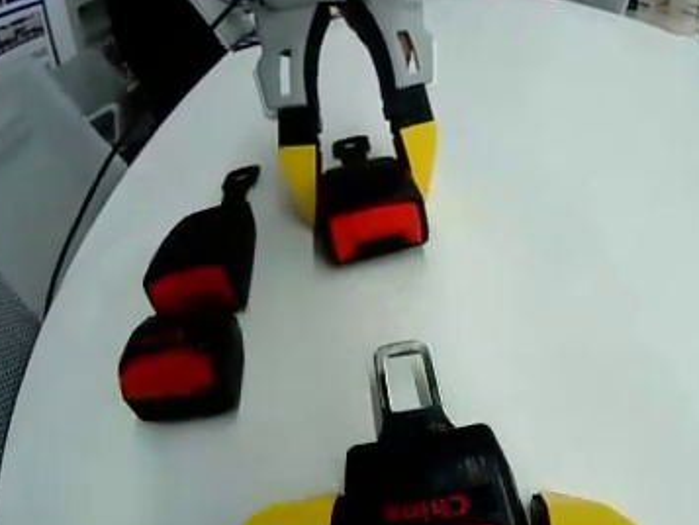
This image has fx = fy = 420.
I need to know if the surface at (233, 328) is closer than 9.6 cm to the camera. No
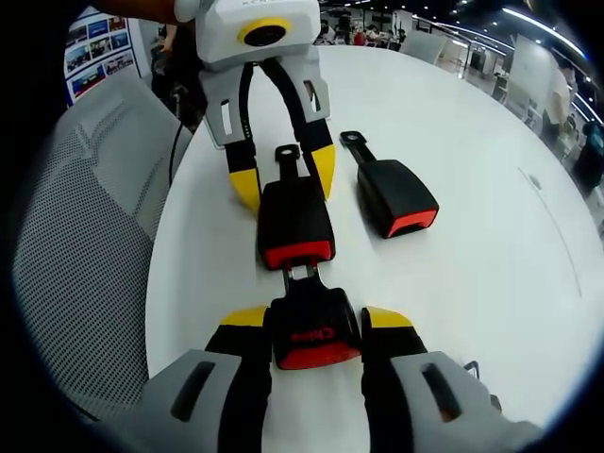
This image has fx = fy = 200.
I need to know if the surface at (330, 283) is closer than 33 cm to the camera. Yes
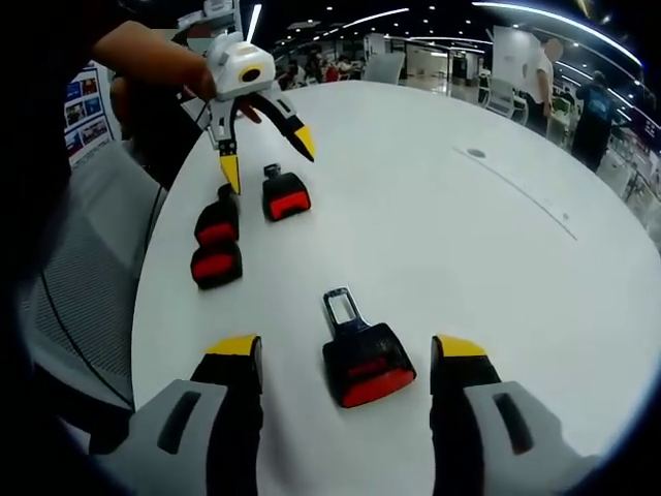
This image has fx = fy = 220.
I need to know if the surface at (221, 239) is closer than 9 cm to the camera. No
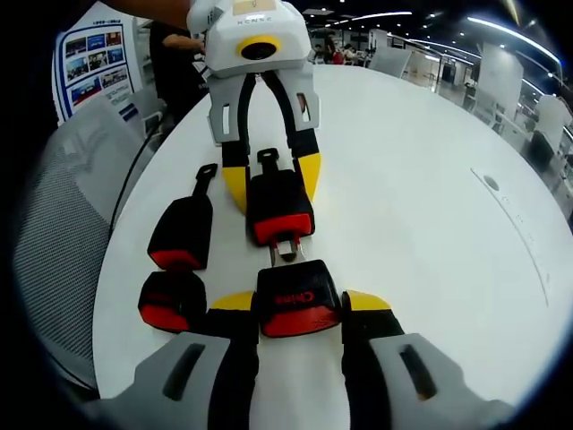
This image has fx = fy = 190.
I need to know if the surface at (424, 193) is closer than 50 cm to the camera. Yes
